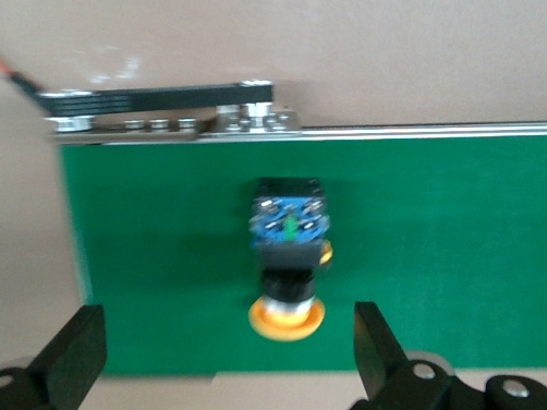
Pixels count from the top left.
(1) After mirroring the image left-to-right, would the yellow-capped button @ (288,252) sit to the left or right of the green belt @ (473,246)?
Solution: Right.
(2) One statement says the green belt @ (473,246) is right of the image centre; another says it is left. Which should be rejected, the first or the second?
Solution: The second.
